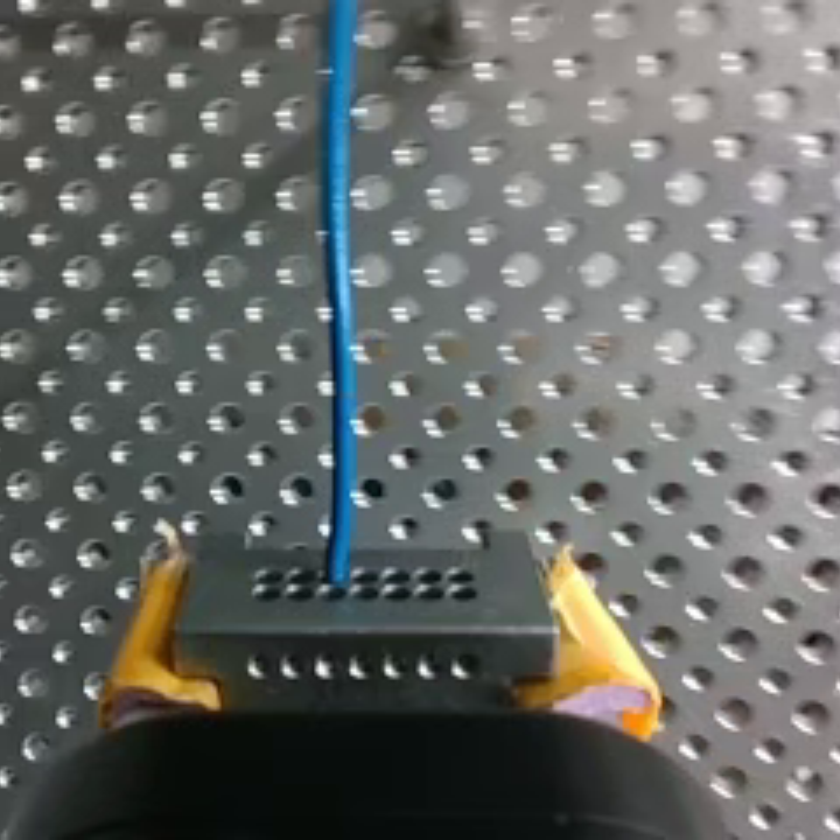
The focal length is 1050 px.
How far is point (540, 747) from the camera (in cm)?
8.1
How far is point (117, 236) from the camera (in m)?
0.287
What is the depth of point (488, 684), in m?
0.116
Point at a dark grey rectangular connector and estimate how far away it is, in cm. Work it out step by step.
Location: (421, 638)
Endpoints: (180, 623), (554, 623)
Size in pixels = 554 - 180 = 374 px
True size ≈ 4.2 cm
Depth = focal length * true size / size in pixels = 1050 * 4.2 / 374 = 11.8 cm
